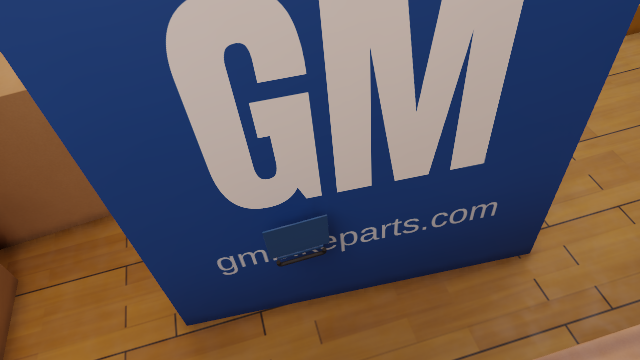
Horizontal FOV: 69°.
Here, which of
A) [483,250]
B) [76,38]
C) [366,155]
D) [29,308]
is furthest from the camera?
[29,308]

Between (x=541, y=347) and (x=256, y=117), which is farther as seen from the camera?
(x=541, y=347)

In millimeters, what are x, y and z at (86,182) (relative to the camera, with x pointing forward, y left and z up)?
(1250, 624, -7)

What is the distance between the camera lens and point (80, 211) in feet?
4.301

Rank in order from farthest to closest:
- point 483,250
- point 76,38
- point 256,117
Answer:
point 483,250 > point 256,117 > point 76,38

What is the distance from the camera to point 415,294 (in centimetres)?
110.7

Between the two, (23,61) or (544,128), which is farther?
(544,128)

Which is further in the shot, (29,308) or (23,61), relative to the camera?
(29,308)

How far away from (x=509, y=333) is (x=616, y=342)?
661mm

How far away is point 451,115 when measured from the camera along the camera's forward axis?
765 mm

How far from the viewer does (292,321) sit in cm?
108.8

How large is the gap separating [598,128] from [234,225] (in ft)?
3.841

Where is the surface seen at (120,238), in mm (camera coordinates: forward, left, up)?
(1298, 554, -162)

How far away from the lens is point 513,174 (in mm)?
910

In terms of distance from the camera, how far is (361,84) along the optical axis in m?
0.687

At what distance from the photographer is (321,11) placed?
1.944 ft

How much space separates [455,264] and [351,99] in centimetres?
59.9

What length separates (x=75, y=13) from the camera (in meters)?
0.539

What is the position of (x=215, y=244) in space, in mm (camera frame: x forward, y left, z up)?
(898, 201, -124)

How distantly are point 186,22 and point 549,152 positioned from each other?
2.248ft

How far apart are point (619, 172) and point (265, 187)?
104.8 cm

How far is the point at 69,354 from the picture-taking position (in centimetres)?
108.3

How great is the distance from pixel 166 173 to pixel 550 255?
922 mm
